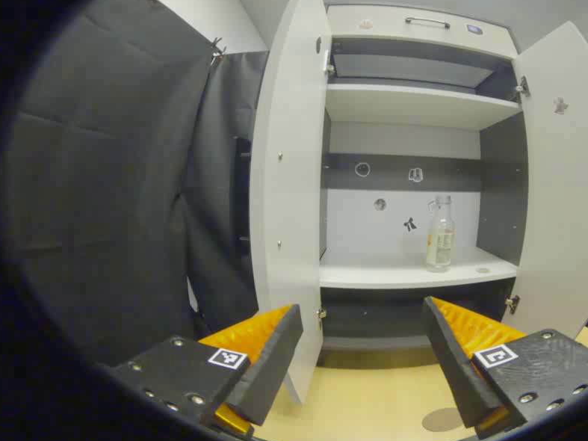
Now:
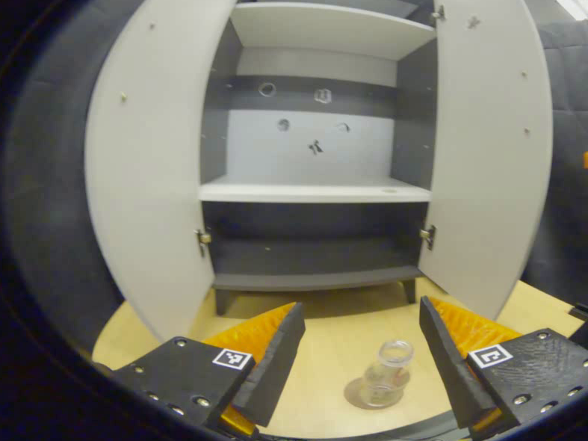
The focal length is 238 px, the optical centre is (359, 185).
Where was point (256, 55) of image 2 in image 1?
[346, 132]
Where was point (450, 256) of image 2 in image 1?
[528, 320]
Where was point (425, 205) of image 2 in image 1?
[512, 279]
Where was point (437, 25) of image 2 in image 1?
[522, 101]
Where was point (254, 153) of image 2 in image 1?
[353, 229]
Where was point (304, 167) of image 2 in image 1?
[401, 246]
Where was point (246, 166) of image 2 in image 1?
[347, 247]
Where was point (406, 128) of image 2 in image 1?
[492, 199]
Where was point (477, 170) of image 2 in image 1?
[557, 254]
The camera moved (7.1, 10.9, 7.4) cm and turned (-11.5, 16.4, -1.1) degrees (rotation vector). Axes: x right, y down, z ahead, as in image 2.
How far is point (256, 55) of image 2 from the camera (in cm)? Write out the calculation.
Same point in image 1: (346, 132)
Lens distortion: too large to triangulate
Estimated depth: about 55.4 cm
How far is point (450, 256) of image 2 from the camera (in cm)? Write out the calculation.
Same point in image 1: (528, 320)
Lens distortion: too large to triangulate
Estimated depth: about 42.5 cm
